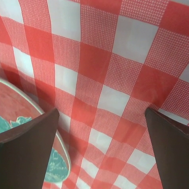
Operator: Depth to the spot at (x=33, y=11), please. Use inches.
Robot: That's 5.8 inches.
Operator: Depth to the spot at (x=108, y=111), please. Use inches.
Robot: That's 6.5 inches.
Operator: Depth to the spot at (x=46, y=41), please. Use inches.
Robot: That's 6.1 inches.
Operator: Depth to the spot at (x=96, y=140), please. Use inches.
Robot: That's 7.8 inches.
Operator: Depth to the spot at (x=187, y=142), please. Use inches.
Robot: That's 3.0 inches.
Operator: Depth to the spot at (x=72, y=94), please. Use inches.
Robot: That's 7.0 inches.
